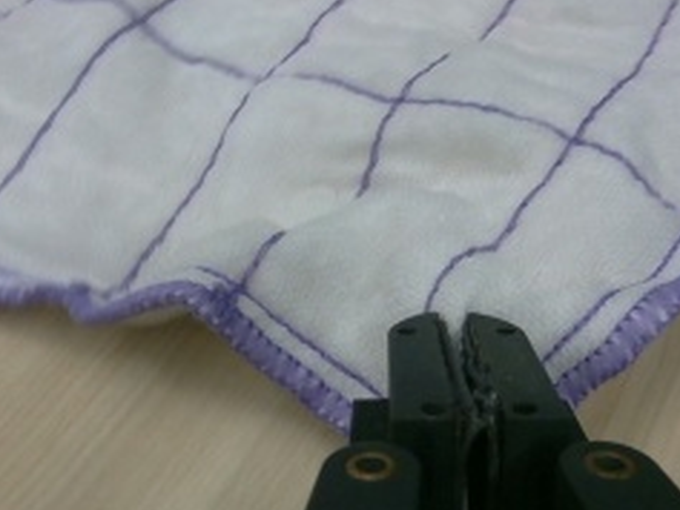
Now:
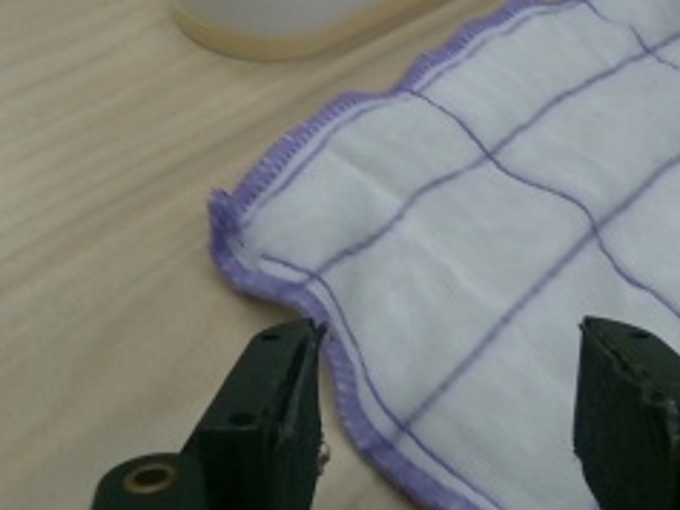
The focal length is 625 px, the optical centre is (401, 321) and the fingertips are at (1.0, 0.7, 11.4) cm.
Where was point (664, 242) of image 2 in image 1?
[219, 11]
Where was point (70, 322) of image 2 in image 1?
out of view
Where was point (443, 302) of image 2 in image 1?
out of view
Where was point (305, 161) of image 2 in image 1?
out of view
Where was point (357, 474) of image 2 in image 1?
out of view
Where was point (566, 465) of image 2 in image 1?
[90, 228]
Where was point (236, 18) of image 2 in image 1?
out of view
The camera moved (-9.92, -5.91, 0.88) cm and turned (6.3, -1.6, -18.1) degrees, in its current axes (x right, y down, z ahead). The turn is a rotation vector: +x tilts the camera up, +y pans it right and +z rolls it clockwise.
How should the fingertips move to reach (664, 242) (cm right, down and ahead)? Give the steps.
In image 1: (219, 11)
Lens distortion: small
Corrected for the turn = (219, 11) rotated by (-6.3, 1.6, 18.1) degrees = (335, 57)
Parallax in x = 335 - 664 = -329 px
Pixels from centre = 335 - 401 = -66 px
Depth = (focal length * move right - pixels from centre * move ahead) / parallax = (625 * (-9.92) - (-66) * 0.88) / (-329) = (-6200 - (-58.08)) / (-329) = -6141.92 / (-329) = 18.7 cm
Right of the camera = (x - centre x) * depth / focal length = (664 - 401) * 18.7 / 625 = 7.9 cm
Down from the camera = (y - centre y) * depth / focal length = (242 - 321) * 18.7 / 625 = -2.4 cm
Offset = (right, down, depth) - fingertips = (7.9, -2.4, 18.7) - (1.0, 0.7, 11.4) = (6.9, -3.1, 7.3) cm
Between the fingers? no
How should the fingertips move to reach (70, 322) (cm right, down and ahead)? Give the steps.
In image 1: out of view, so can't triangulate
Depth: about 14.9 cm
Right of the camera = (x - centre x) * depth / focal length = (70 - 401) * 14.9 / 625 = -7.9 cm
Down from the camera = (y - centre y) * depth / focal length = (322 - 321) * 14.9 / 625 = 0.0 cm
Offset = (right, down, depth) - fingertips = (-7.9, 0.0, 14.9) - (1.0, 0.7, 11.4) = (-8.9, -0.7, 3.5) cm
Between the fingers? no
